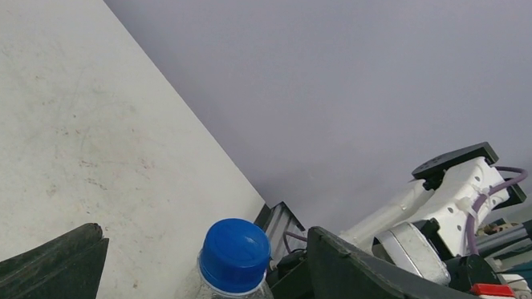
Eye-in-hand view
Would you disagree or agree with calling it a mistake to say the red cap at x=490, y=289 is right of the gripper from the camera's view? disagree
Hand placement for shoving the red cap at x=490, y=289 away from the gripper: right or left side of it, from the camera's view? left
